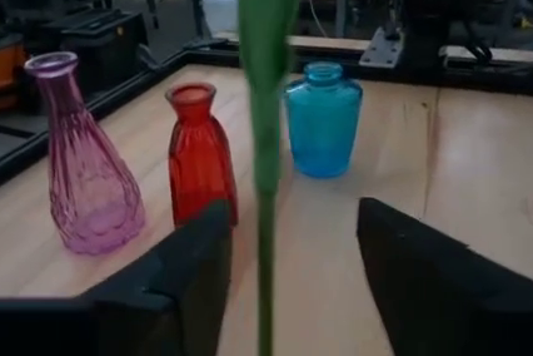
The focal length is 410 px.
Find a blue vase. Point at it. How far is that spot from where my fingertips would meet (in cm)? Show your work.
Where the fingertips would meet: pixel (299, 218), depth: about 11.0 cm
Blue vase: pixel (322, 95), depth: about 34.8 cm
Ahead = object depth - fingertip depth = 34.8 - 11.0 = 23.8 cm
Right of the fingertips: about 4.2 cm
Down from the fingertips: about -6.4 cm
Distance = sqrt(ahead^2 + right^2 + down^2) = sqrt(23.8^2 + 4.2^2 + (-6.4)^2) = 25.0 cm
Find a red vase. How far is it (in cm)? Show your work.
Pixel: (202, 173)
Opposite edges: (169, 158), (229, 153)
Span in the image = sqrt((229 - 169)^2 + (158 - 153)^2) = 60 px
Actual span: about 4.5 cm
Distance = focal length * actual span / span in the image = 410 * 4.5 / 60 = 30.8 cm
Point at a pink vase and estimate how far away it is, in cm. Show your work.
Pixel: (96, 201)
Opposite edges: (58, 53), (107, 251)
Span in the image = sqrt((107 - 58)^2 + (251 - 53)^2) = 204 px
Actual span: about 15.0 cm
Distance = focal length * actual span / span in the image = 410 * 15.0 / 204 = 30.1 cm
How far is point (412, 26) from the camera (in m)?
0.52
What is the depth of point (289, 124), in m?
0.38
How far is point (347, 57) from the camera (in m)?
0.61
